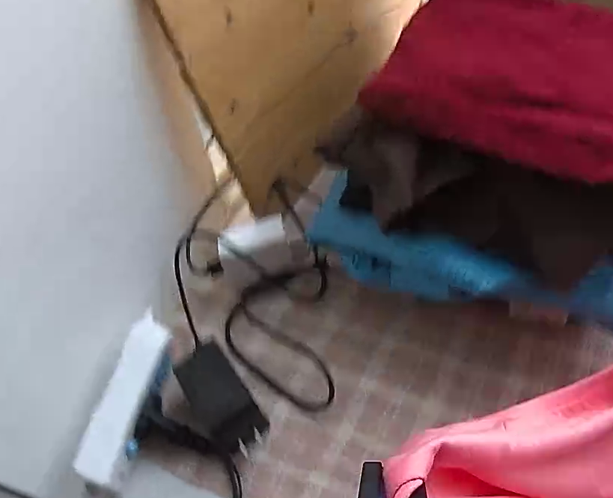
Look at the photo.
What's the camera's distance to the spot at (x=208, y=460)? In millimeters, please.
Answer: Depth: 228 millimeters.
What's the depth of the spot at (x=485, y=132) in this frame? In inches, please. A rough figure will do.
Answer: 9 inches from the camera.
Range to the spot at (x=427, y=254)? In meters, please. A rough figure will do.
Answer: The spot at (x=427, y=254) sits about 0.26 meters away.
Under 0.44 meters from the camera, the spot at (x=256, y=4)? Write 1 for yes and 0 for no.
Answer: 1
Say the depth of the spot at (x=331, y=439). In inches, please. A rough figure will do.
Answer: Its depth is about 9 inches.
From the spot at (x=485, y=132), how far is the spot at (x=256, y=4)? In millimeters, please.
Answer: Around 235 millimeters.
